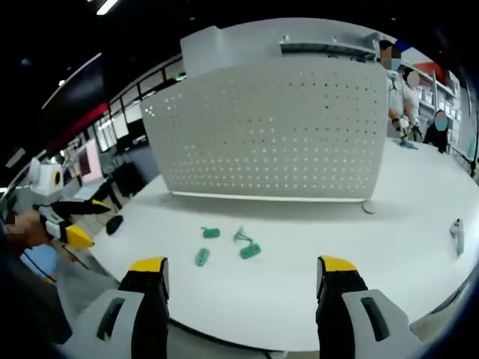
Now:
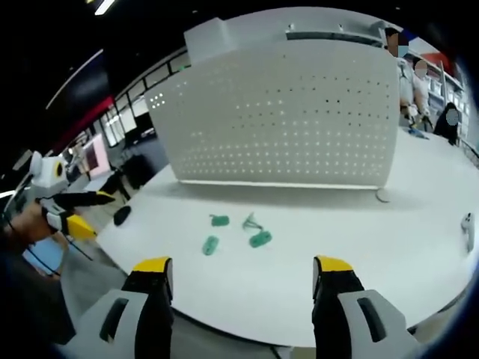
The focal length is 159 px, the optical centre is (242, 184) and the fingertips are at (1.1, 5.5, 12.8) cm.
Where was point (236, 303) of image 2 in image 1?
[229, 312]
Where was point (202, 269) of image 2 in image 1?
[195, 280]
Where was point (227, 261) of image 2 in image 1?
[219, 272]
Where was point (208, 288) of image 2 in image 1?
[201, 298]
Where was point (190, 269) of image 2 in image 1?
[183, 279]
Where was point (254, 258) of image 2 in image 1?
[244, 269]
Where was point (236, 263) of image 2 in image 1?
[228, 274]
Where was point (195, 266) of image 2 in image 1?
[188, 277]
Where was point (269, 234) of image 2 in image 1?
[258, 246]
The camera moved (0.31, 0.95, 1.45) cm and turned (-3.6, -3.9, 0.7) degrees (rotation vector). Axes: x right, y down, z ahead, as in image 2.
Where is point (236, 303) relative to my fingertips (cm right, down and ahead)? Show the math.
In image 1: (229, 312)
Lens distortion: too large to triangulate
Depth ≈ 20.8 cm
Right of the camera ≈ -1.0 cm
Down from the camera ≈ 19.5 cm
From the fingertips = (right, down, depth) − fingertips = (-1.0, 19.5, 20.8) − (1.1, 5.5, 12.8) = (-2.1, 14.0, 8.0) cm
Would the fingertips close on that exact spot? no
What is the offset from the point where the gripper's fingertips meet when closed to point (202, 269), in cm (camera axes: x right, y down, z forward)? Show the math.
In image 1: (195, 280)
Lens distortion: too large to triangulate
Depth ≈ 27.4 cm
Right of the camera ≈ -7.9 cm
Down from the camera ≈ 16.7 cm
From the fingertips = (right, down, depth) − fingertips = (-7.9, 16.7, 27.4) − (1.1, 5.5, 12.8) = (-9.0, 11.2, 14.6) cm
Would the fingertips close on that exact spot? no
